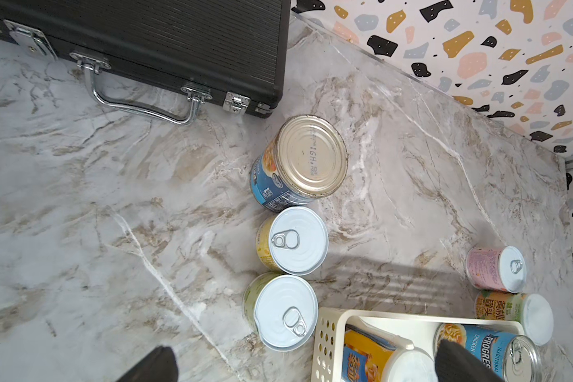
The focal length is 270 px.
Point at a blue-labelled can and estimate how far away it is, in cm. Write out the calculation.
Location: (299, 170)
Edge pixels: (269, 143), (332, 192)
Span in pixels = sqrt((332 - 269)^2 + (192 - 143)^2) = 80 px
True span ≈ 8.0 cm
Depth = focal length * true span / span in pixels = 270 * 8.0 / 80 = 27.0 cm
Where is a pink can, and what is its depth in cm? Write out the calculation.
Location: (495, 268)
Edge pixels: (493, 289), (498, 248)
Span in pixels = sqrt((498 - 493)^2 + (289 - 248)^2) = 41 px
True span ≈ 6.7 cm
Depth = focal length * true span / span in pixels = 270 * 6.7 / 41 = 44.1 cm
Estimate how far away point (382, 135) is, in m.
0.471
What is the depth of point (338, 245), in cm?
40.4
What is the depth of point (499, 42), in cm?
46.6
